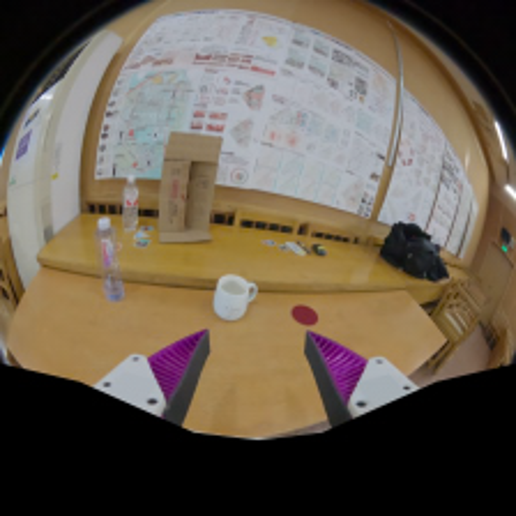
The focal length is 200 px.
Question: How wide is the white mug where the fingers would close on it? (in centimeters) No need to be exact. Leave out the unit.
Answer: 10

Question: Say which is more distant from the camera: the cardboard box or the wooden table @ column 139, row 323.
Answer: cardboard box

